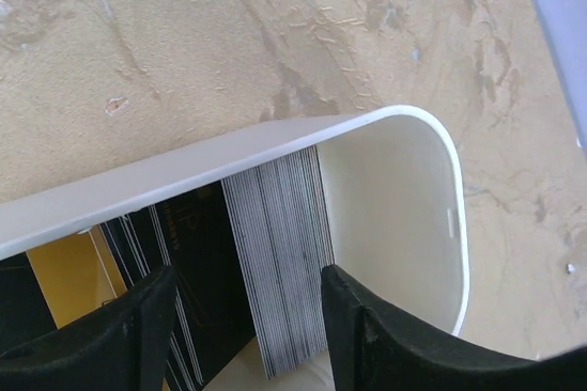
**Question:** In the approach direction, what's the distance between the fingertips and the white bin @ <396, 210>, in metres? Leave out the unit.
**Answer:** 0.029

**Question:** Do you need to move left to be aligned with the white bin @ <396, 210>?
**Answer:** no

